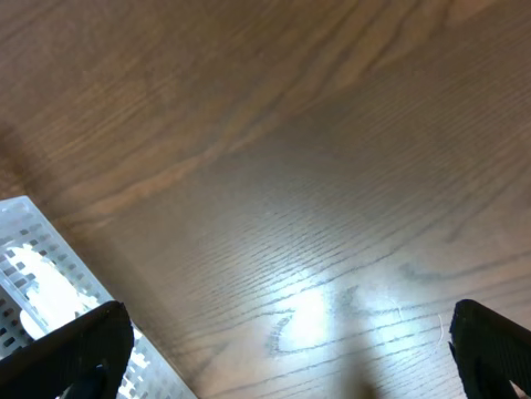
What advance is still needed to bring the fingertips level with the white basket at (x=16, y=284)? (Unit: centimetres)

17.8

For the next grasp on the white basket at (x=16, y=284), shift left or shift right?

left

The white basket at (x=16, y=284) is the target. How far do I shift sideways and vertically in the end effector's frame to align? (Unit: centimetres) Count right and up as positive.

[-23.5, -12.6]

